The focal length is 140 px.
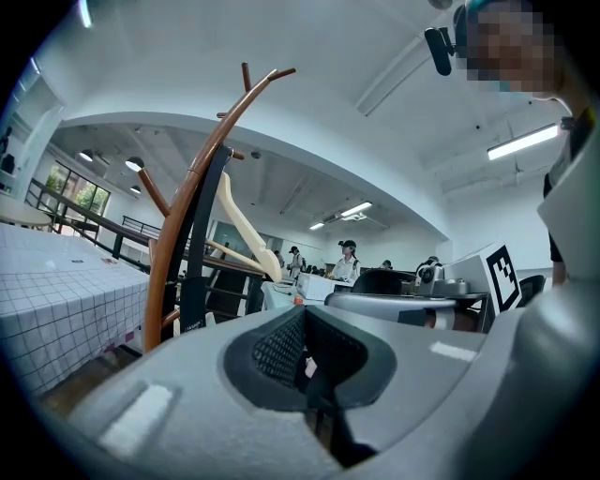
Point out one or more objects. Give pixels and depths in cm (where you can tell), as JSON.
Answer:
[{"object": "curved rack pole", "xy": [172, 236], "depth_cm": 19.3}, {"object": "hanger", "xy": [238, 220]}]

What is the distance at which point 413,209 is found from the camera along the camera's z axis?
167.1 cm

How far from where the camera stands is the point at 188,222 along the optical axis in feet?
0.803

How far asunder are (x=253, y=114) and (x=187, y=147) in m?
3.499

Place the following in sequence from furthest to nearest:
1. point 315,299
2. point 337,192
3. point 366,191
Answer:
point 337,192 > point 366,191 > point 315,299

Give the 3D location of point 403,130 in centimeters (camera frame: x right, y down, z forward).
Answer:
(168.4, -173.7, 166.6)

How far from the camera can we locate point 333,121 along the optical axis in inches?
57.35

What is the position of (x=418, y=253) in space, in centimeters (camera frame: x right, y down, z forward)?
(289.2, 40.1, 285.4)

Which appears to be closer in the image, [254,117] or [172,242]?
[172,242]

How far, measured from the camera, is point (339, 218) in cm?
435.4

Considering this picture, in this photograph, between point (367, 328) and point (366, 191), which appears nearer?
point (367, 328)

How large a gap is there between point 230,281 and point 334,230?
4.381 metres

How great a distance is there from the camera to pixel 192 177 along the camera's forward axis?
211 mm

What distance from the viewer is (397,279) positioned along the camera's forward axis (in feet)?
1.623

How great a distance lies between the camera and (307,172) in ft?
11.154

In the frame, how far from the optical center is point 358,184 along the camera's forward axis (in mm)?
1511

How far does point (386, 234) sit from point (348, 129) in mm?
3417

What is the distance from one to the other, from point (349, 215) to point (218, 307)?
4.814 meters
